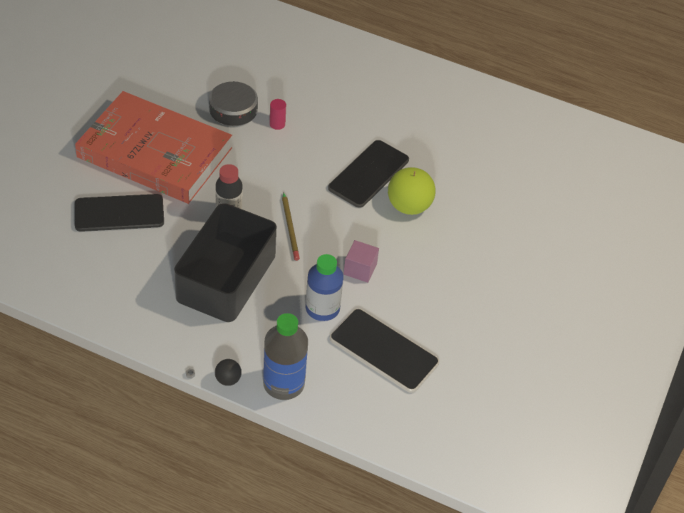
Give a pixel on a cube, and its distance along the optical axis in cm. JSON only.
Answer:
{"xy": [361, 261], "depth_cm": 203.8}

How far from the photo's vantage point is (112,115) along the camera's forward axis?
2222mm

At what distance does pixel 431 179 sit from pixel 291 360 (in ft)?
1.506

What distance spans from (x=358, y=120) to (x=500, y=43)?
4.071 feet

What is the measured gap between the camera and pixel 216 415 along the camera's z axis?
2638mm

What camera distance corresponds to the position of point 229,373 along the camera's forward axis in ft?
6.216

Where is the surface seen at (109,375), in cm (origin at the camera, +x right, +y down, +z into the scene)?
(-48.1, 24.5, 268.3)

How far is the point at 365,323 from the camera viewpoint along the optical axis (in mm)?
2003

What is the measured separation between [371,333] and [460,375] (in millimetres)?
150

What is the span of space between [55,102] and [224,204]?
43.0 cm

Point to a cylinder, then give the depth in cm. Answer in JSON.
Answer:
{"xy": [277, 114], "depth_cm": 224.2}

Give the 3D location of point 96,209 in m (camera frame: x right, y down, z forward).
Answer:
(-0.400, -0.077, 2.115)

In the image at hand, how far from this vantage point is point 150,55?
7.781ft

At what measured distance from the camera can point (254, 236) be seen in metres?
2.086

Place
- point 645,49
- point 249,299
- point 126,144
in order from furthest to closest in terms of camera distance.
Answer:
point 645,49
point 126,144
point 249,299

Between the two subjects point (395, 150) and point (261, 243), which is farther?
point (395, 150)

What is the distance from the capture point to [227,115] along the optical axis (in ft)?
7.365

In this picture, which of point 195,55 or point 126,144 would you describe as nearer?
point 126,144

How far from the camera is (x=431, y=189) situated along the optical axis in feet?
6.971
